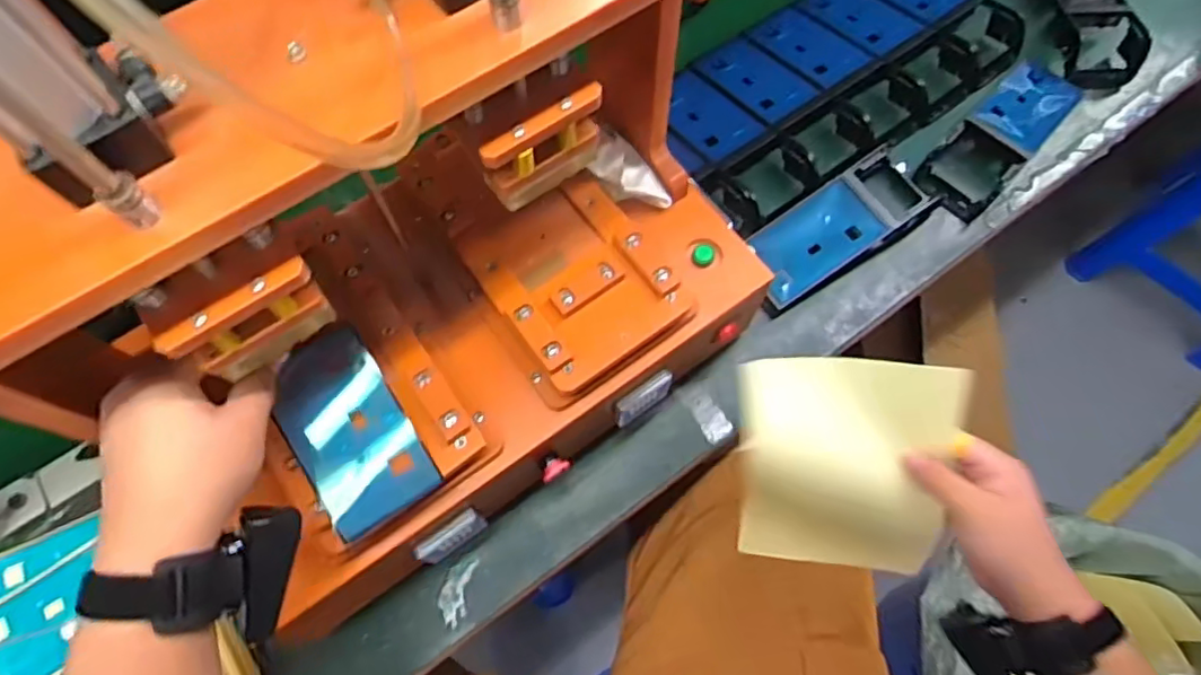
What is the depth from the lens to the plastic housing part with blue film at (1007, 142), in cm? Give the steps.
Edges: (1059, 76), (941, 204)
Physical size parallel to the image plane ≈ 18.6 cm
Apparent size = √((1059 - 941)² + (204 - 76)²) = 174 px
Focal length ≈ 660 px
Distance from the camera = focal length × physical size / apparent size = 660 × 18.6 / 174 = 70.6 cm
